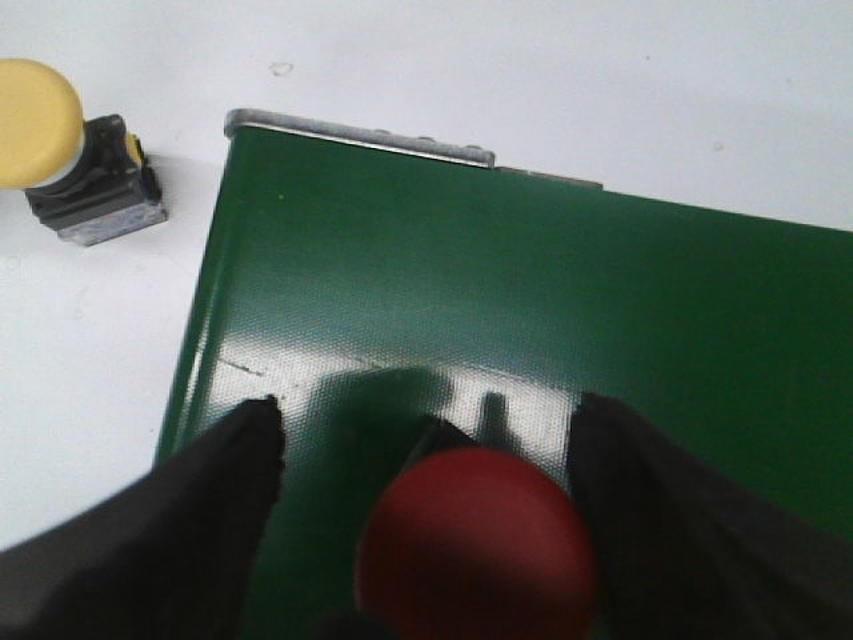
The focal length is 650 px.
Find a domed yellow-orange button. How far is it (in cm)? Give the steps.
Position in the image: (40, 106)
Edge pixels: (41, 64), (41, 182)
Size in pixels = 182 - 64 = 118 px
Actual size: about 3.4 cm
Depth = focal length * actual size / size in pixels = 650 * 3.4 / 118 = 18.7 cm
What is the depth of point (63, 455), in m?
0.240
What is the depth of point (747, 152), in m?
0.270
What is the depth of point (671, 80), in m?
0.274
